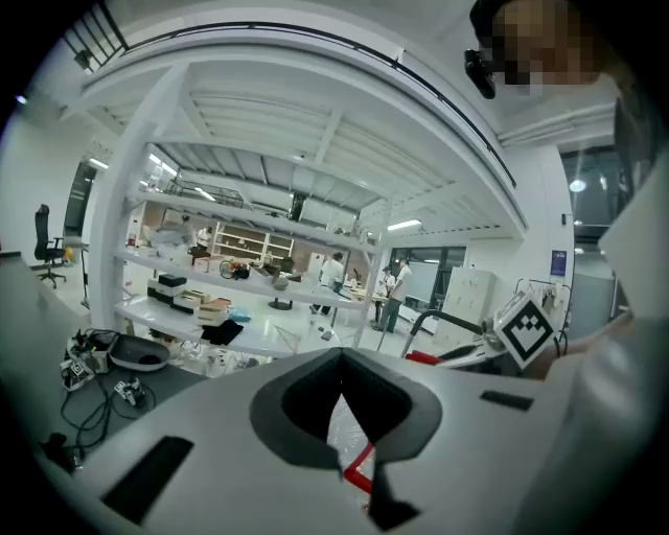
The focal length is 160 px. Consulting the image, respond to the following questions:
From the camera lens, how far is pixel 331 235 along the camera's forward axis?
98.9 centimetres

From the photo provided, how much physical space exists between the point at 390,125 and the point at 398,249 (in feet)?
15.346

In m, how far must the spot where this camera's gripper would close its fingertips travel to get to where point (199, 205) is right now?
1.113

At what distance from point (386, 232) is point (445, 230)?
382.0 cm

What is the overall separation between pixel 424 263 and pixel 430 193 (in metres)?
2.929

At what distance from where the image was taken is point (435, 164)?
172.1 centimetres

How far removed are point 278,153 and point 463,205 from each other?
3.141 meters

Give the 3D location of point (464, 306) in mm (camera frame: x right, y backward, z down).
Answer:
(2642, -2725, 776)

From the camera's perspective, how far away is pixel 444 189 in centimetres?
208.7

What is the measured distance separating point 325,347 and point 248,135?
302.3 cm

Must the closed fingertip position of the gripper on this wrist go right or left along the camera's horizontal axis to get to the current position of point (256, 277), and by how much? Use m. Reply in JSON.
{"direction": "left", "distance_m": 0.511}

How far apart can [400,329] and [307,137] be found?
455.6 centimetres

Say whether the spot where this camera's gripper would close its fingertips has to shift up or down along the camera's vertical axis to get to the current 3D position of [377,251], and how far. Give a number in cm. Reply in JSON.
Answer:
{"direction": "up", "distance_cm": 18.4}

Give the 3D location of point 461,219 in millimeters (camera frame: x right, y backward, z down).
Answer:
(2756, -2904, -1106)

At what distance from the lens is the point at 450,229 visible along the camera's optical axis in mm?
3610

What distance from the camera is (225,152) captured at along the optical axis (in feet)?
2.729

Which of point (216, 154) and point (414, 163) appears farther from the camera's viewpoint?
point (414, 163)

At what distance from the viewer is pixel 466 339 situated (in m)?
2.502

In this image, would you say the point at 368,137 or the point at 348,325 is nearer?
the point at 368,137

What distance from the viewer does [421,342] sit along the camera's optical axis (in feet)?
10.570

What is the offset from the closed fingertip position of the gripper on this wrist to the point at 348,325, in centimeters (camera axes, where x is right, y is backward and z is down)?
(24.1, -332.9, 121.2)

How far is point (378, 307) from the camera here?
3.932 metres

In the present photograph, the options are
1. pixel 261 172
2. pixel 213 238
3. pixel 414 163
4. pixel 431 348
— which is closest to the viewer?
pixel 261 172

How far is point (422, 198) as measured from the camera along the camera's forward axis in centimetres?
252.6

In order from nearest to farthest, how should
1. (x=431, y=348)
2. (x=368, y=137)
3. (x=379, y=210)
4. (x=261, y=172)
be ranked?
(x=261, y=172), (x=368, y=137), (x=431, y=348), (x=379, y=210)

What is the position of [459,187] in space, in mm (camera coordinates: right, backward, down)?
(1804, -1842, -1217)

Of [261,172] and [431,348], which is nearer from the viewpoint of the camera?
[261,172]
